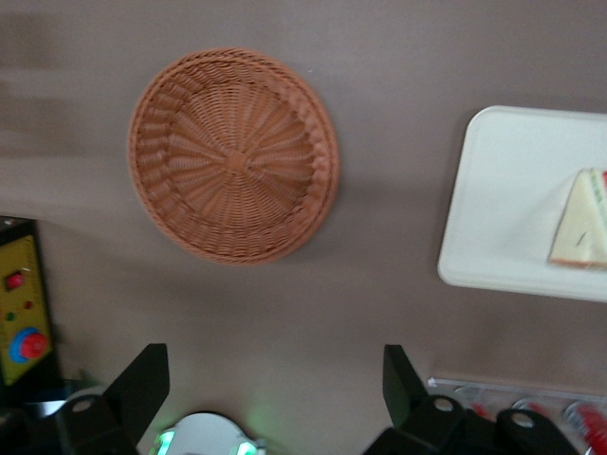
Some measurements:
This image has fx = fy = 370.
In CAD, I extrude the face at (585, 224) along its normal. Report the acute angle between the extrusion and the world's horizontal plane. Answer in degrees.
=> Roughly 90 deg
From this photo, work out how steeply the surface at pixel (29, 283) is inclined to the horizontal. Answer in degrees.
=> Roughly 88 deg
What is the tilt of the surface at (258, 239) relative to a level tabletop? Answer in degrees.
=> Roughly 46 deg
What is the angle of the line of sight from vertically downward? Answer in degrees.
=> Roughly 19 deg
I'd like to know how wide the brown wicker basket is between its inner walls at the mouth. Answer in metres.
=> Roughly 0.27 m
